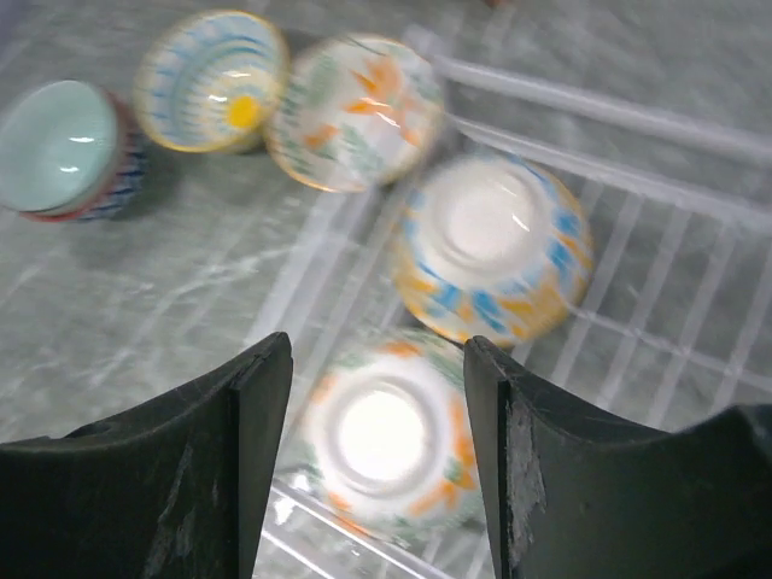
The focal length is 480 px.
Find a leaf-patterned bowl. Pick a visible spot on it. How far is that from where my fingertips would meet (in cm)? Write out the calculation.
Where the fingertips would meet: pixel (385, 339), depth: about 14.9 cm
Leaf-patterned bowl: pixel (355, 121), depth: about 37.4 cm
Forward = object depth - fingertip depth = 37.4 - 14.9 = 22.5 cm
Right of the fingertips: about -2.8 cm
Down from the fingertips: about -14.7 cm
Straight-line distance = sqrt(forward^2 + right^2 + down^2) = sqrt(22.5^2 + (-2.8)^2 + (-14.7)^2) = 27.0 cm
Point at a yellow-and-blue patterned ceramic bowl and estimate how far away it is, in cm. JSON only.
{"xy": [495, 244], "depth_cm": 24.4}
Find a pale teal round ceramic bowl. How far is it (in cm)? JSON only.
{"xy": [60, 132], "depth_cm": 39.2}
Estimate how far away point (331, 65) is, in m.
0.351
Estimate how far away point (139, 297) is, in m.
0.397
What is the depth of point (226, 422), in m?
0.094
